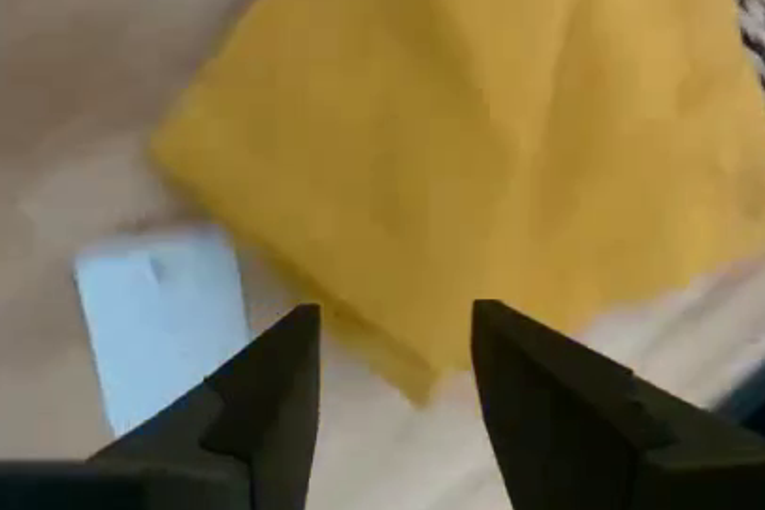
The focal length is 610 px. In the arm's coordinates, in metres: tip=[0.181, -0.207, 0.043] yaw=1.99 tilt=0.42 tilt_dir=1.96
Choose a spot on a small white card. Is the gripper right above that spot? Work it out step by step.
Small white card: at (164, 324)
Going straight down, the gripper lands at: (322, 252)
Error right in the image ~ -0.035 m
Error up in the image ~ -0.017 m
Image right, in the arm's axes = (cos(yaw), sin(yaw)) = (cos(1.99), sin(1.99)) = (-0.407, 0.913)
Image up, in the arm's axes = (-sin(yaw), cos(yaw)) = (-0.913, -0.407)
Move = error right * image right + error up * image up = -0.035 * (-0.407, 0.913) + (-0.017) * (-0.913, -0.407) = (0.030, -0.025) m
Goal = tip + move = (0.181, -0.207) + (0.030, -0.025) = (0.211, -0.232) m
Length of the move = sqrt(0.030**2 + (-0.025)**2) = 0.039 m
Lined up (within 0.02 m)? 0.039 >= 0.02, so no
